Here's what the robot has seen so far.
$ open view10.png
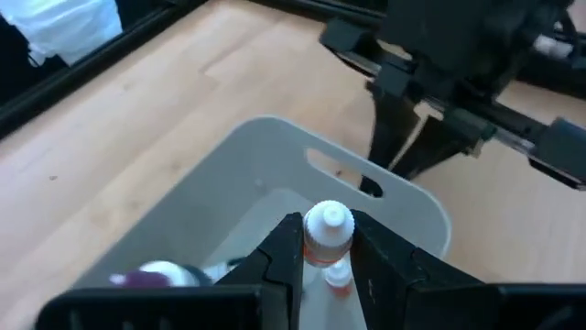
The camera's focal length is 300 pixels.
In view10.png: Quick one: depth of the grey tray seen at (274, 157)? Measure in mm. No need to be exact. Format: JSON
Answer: {"estimate_mm": 211}
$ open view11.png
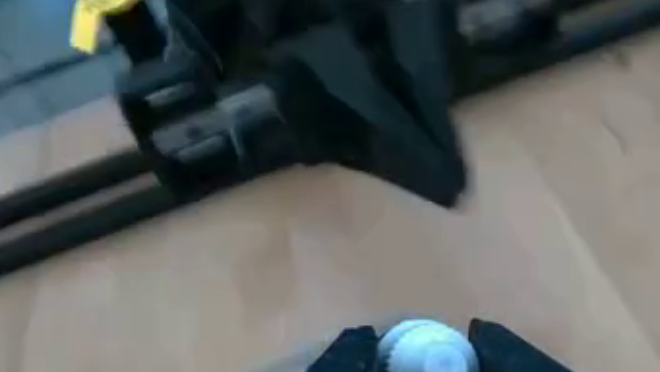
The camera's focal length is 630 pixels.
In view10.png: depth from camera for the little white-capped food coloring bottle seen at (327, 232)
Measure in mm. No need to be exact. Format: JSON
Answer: {"estimate_mm": 88}
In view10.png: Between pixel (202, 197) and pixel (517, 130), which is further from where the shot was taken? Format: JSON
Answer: {"estimate": "pixel (202, 197)"}
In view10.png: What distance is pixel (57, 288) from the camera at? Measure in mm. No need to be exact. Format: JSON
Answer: {"estimate_mm": 225}
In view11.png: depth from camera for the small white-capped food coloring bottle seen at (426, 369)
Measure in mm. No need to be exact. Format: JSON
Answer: {"estimate_mm": 89}
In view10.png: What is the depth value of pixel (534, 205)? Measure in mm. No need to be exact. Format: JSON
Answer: {"estimate_mm": 219}
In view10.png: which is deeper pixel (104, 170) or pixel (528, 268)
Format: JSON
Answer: {"estimate": "pixel (104, 170)"}
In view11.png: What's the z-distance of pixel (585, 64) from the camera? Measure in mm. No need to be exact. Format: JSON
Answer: {"estimate_mm": 488}
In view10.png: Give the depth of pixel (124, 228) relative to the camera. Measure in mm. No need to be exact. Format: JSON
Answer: {"estimate_mm": 248}
